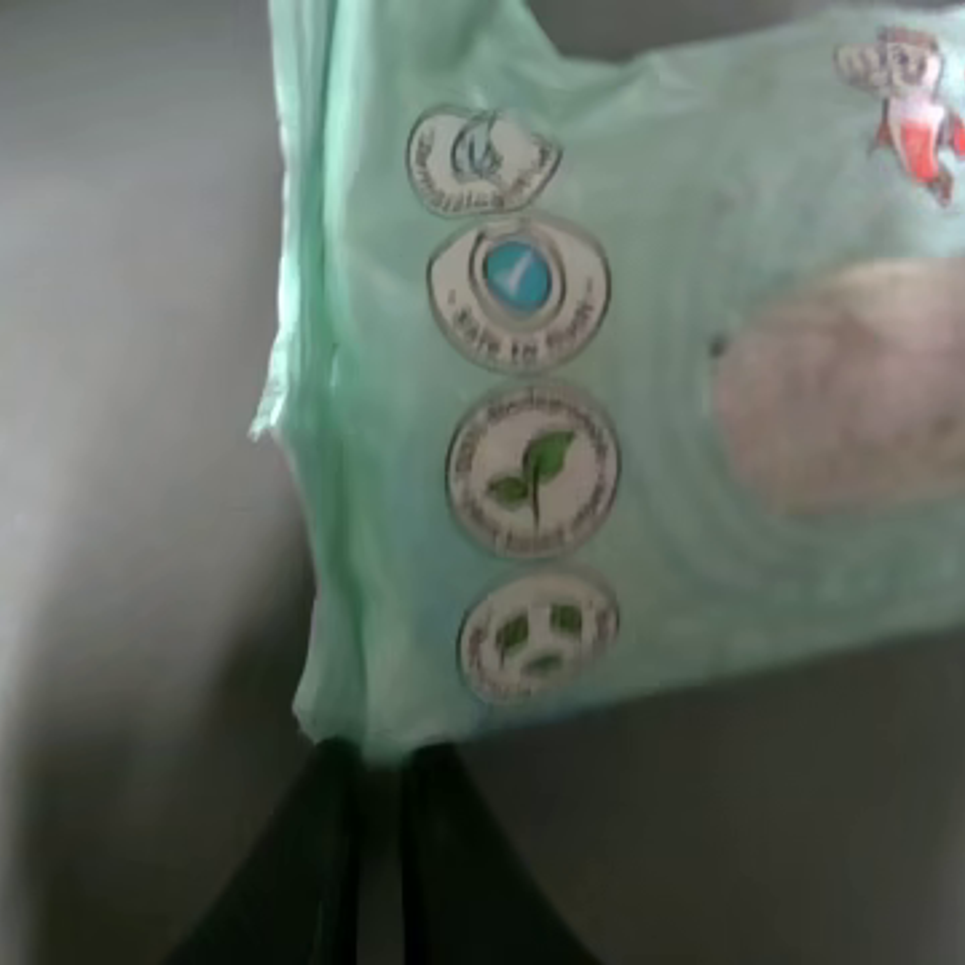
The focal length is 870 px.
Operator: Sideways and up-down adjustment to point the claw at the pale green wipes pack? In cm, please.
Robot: Right by 3.0 centimetres and up by 4.2 centimetres.
